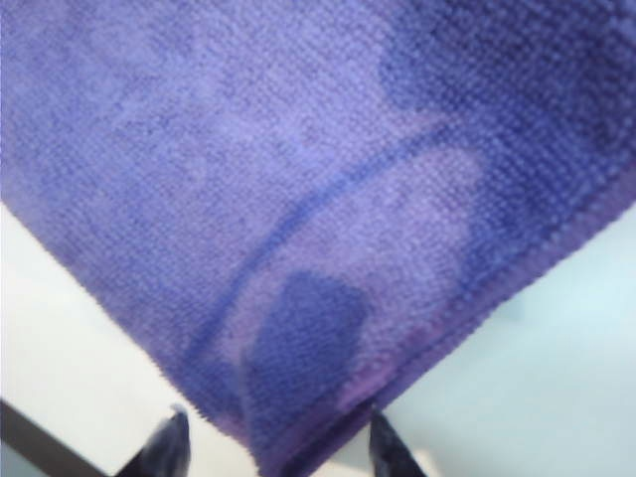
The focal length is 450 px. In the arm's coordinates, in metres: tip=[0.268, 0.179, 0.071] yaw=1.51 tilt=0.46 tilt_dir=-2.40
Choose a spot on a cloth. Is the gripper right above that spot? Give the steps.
Cloth: at (299, 193)
Spot straight below the gripper: (325, 355)
Error right in the picture ≈ -0.010 m
Error up in the picture ≈ 0.042 m
Picture right, in the arm's axes = (cos(yaw), sin(yaw)) = (cos(1.51), sin(1.51)) = (0.061, 0.998)
Picture up, in the arm's axes = (-sin(yaw), cos(yaw)) = (-0.998, 0.061)
Move = error right · picture right + error up · picture up = -0.010 · (0.061, 0.998) + 0.042 · (-0.998, 0.061) = (-0.043, -0.007) m
Goal = tip + move = (0.268, 0.179) + (-0.043, -0.007) = (0.225, 0.172) m
Length of the move = √((-0.043)² + (-0.007)²) = 0.044 m
Lined up (within 0.02 m)? 0.044 ≥ 0.02, so no
